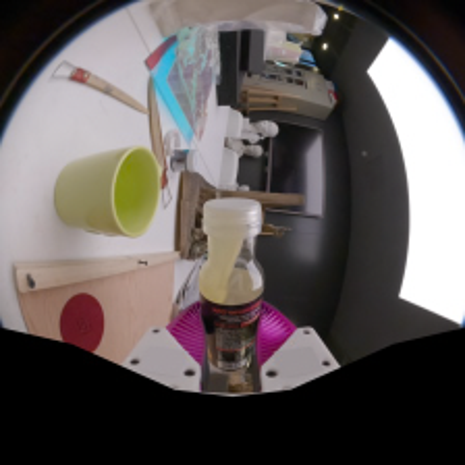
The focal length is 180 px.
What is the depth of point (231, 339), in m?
0.113
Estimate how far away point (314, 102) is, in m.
2.002
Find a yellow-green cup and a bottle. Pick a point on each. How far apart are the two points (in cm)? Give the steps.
Yellow-green cup: at (113, 192), depth ≈ 9.8 cm
Bottle: at (231, 281), depth ≈ 10.2 cm
Difference across the image ≈ 9.5 cm
Depth difference = 10.2 − 9.8 = 0.4 cm
Total distance = √(difference across the image² + depth difference²) = √(9.5² + 0.4²) = 9.5 cm
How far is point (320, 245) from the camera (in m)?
2.536
